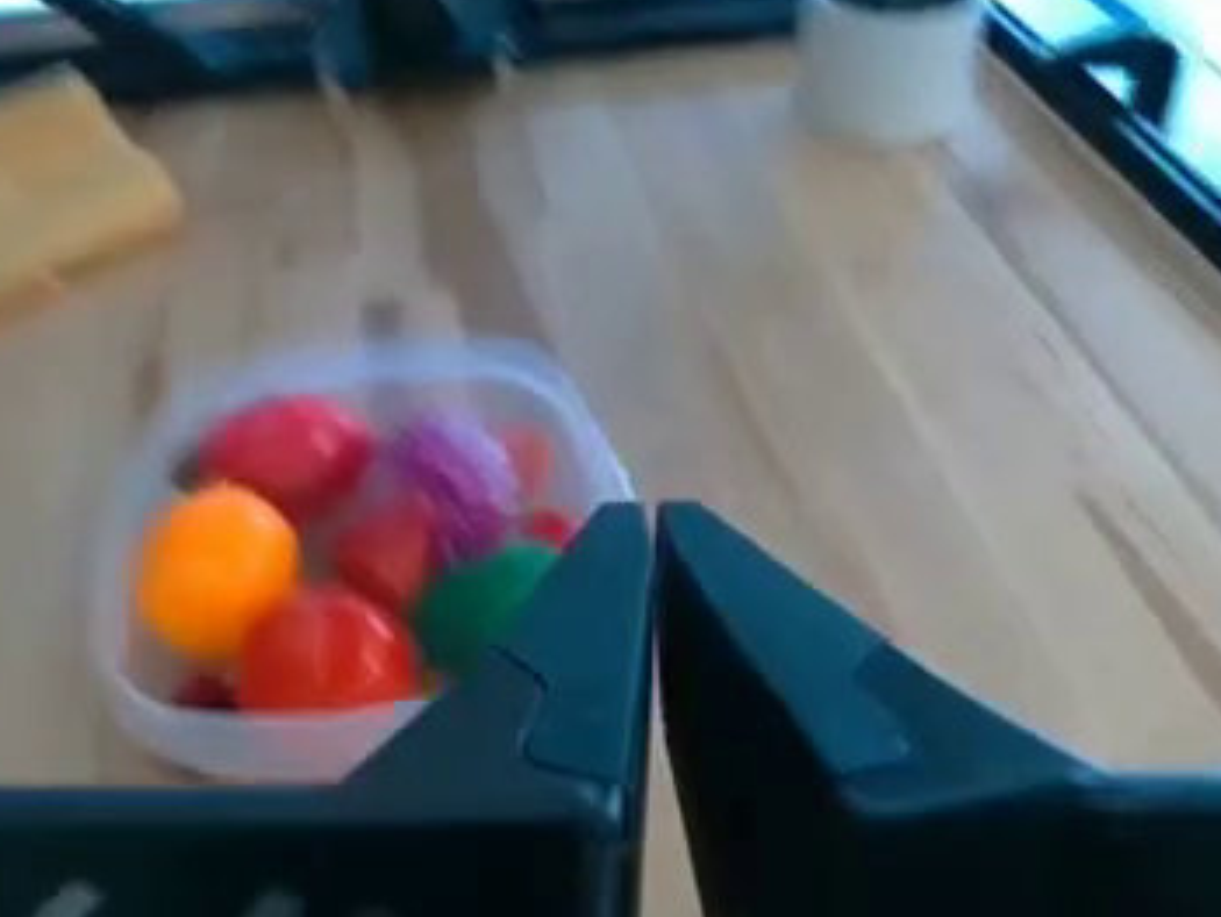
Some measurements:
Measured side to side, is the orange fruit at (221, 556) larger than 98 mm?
No

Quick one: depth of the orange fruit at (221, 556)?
About 14.2 in

